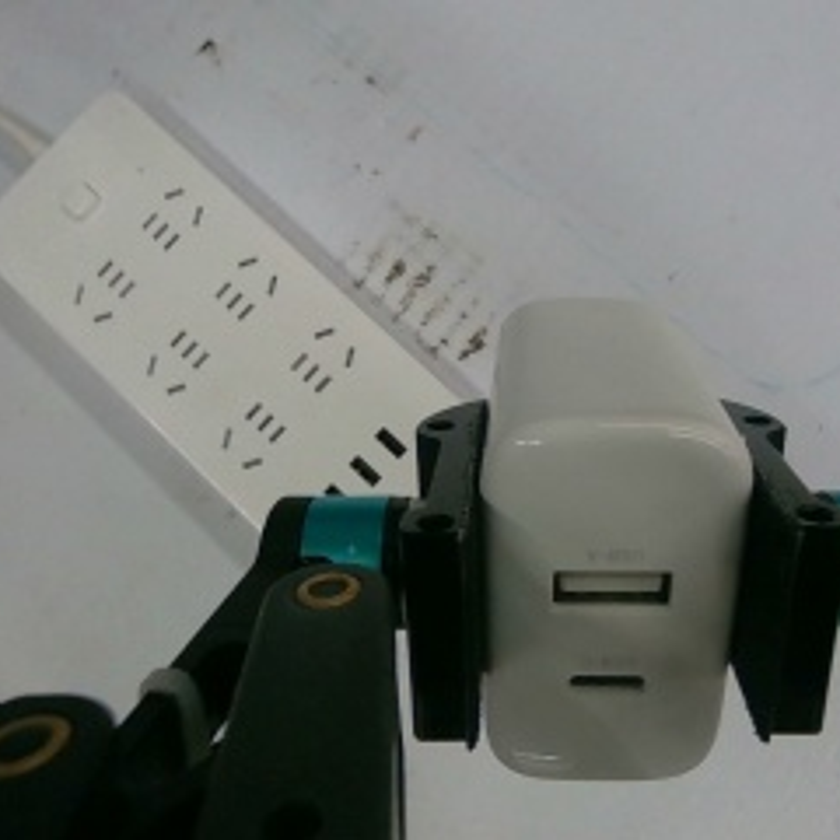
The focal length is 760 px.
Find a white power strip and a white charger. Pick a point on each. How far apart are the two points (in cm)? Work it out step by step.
White power strip: at (176, 288), depth ~ 29.2 cm
White charger: at (614, 449), depth ~ 8.1 cm
Gap in the image plane ~ 15.0 cm
Depth gap = 29.2 - 8.1 = 21.1 cm
Distance = sqrt(gap in the image plane**2 + depth gap**2) = sqrt(15.0**2 + 21.1**2) = 25.9 cm
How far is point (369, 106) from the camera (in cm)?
32.6
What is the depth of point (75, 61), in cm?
33.6
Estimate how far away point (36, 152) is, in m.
0.32
